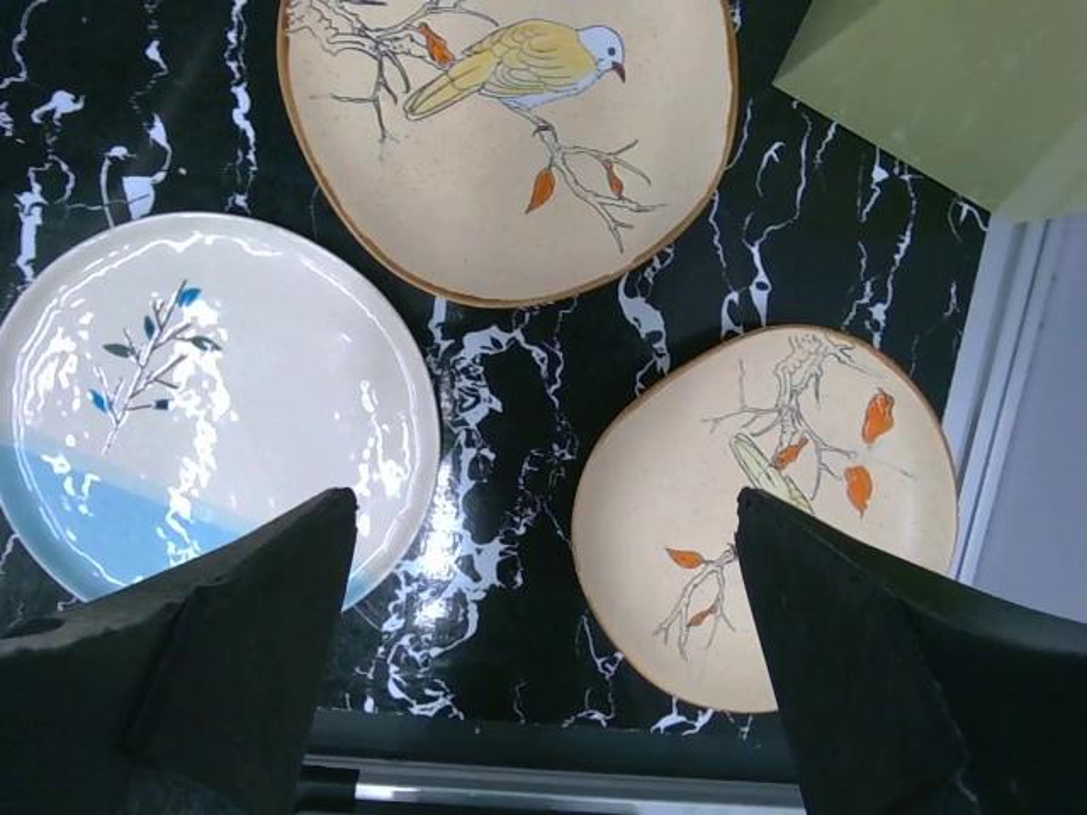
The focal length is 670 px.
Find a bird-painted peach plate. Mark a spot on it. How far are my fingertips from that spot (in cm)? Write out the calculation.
Where the fingertips would meet: at (542, 501), depth: about 14.9 cm
Bird-painted peach plate: at (512, 151), depth: about 30.9 cm
Forward = object depth - fingertip depth = 30.9 - 14.9 = 16.0 cm
Right of the fingertips: about -1.6 cm
Down from the fingertips: about -14.2 cm
Total distance = sqrt(forward^2 + right^2 + down^2) = sqrt(16.0^2 + (-1.6)^2 + (-14.2)^2) = 21.5 cm
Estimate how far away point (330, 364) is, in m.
0.32
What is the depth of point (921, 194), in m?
0.34
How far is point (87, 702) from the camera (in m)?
0.06
